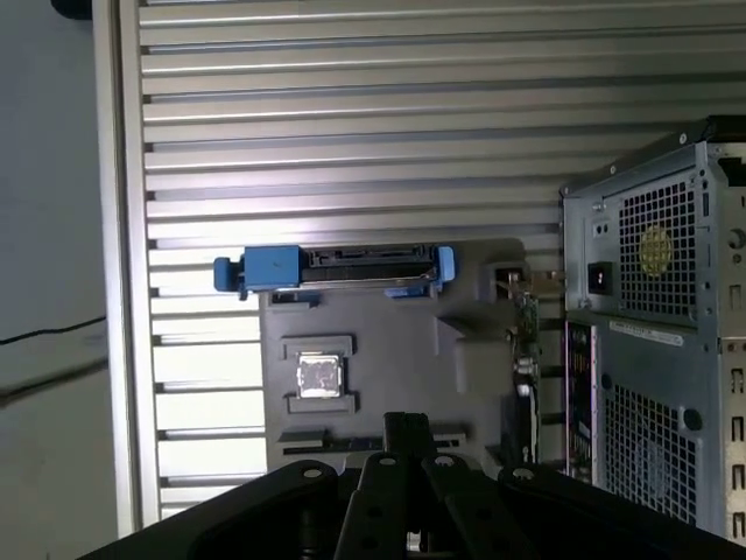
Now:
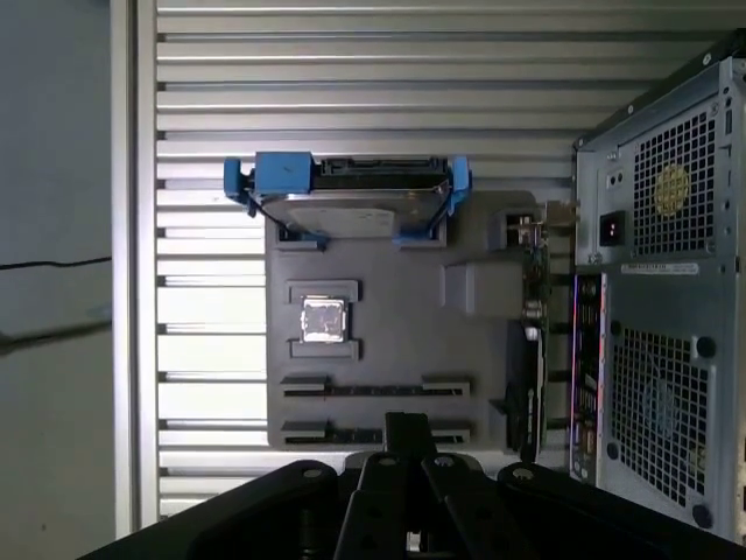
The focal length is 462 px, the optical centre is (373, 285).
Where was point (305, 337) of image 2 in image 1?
[302, 393]
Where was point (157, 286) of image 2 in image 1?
[153, 345]
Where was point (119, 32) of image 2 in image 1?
[105, 94]
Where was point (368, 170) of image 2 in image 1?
[356, 261]
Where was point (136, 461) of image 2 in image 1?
[139, 518]
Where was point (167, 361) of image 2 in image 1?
[166, 419]
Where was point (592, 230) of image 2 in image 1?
[581, 276]
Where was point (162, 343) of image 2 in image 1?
[160, 402]
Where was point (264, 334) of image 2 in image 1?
[261, 388]
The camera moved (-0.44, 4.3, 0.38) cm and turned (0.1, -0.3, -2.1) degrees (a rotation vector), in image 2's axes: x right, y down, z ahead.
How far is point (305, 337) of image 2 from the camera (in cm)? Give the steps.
In image 1: (302, 393)
Lens distortion: small
With the camera's turn undone = (302, 393) rotated by (-0.1, 0.3, 2.1) degrees = (301, 391)
Shift in y = 391 - 337 = 54 px
Pixels from centre = 391 - 285 = 106 px
Depth = (focal length · move down - pixels from centre · move ahead) / shift = (462 · 4.3 - 106 · 0.38) / 54 = (1986.6 - 40.28) / 54 = 1946.32 / 54 = 36.0 cm
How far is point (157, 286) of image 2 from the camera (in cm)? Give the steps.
In image 1: (153, 345)
Lens distortion: small
With the camera's turn undone = (153, 345) rotated by (-0.1, 0.3, 2.1) degrees = (154, 338)
Shift in y = 338 - 286 = 52 px
Pixels from centre = 338 - 285 = 53 px
Depth = (focal length · move down - pixels from centre · move ahead) / shift = (462 · 4.3 - 53 · 0.38) / 52 = (1986.6 - 20.14) / 52 = 1966.46 / 52 = 37.8 cm
